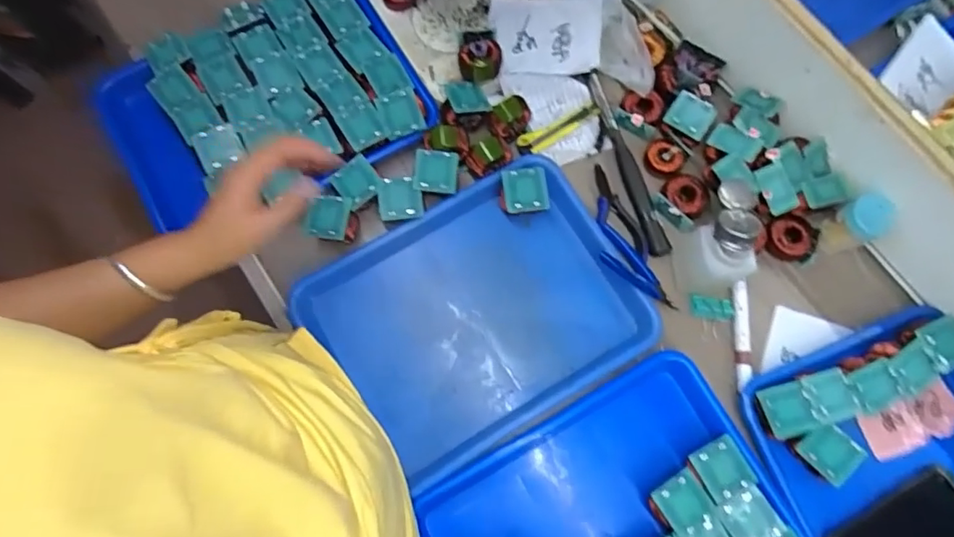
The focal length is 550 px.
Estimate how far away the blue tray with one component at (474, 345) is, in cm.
57.6
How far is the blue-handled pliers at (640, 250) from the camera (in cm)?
59.2
